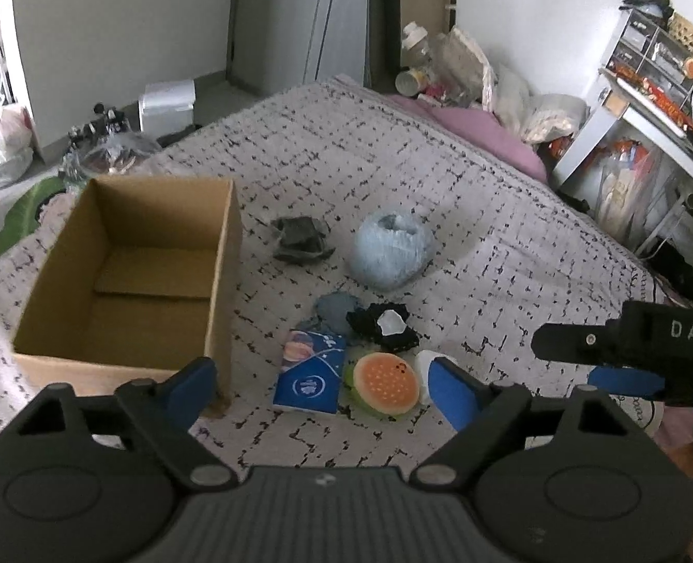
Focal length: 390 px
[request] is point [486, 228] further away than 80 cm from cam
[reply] No
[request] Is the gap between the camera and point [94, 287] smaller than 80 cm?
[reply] Yes
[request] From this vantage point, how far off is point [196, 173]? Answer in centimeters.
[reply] 46.0 cm
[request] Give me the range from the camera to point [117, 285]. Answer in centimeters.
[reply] 33.9 cm
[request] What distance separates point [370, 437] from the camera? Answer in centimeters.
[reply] 30.6 cm
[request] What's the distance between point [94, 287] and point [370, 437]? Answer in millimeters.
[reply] 303 mm
